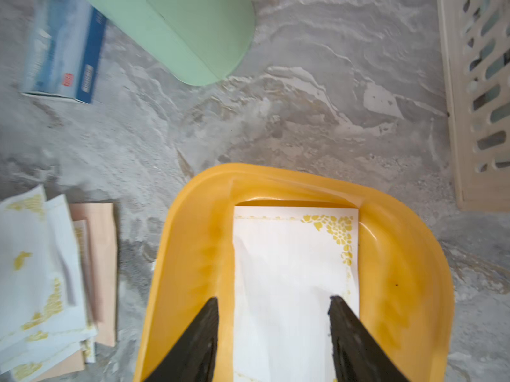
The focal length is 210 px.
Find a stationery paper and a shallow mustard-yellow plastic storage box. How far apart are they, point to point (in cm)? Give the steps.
Stationery paper: pixel (296, 245), depth ≈ 17.1 cm
Shallow mustard-yellow plastic storage box: pixel (406, 300), depth ≈ 13.1 cm
Difference across the image ≈ 6.8 cm
Depth difference = 17.1 - 13.1 = 4.0 cm
Distance = √(difference across the image² + depth difference²) = √(6.8² + 4.0²) = 7.9 cm
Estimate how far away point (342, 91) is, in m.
0.181
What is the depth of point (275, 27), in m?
0.201
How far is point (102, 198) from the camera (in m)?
0.246
